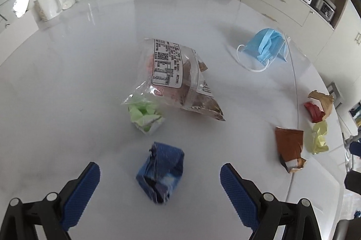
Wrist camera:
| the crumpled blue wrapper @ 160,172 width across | 3 centimeters |
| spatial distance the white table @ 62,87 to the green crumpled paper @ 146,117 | 14 centimeters |
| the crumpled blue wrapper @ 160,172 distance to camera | 11 centimeters |
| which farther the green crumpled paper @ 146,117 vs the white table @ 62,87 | the white table |
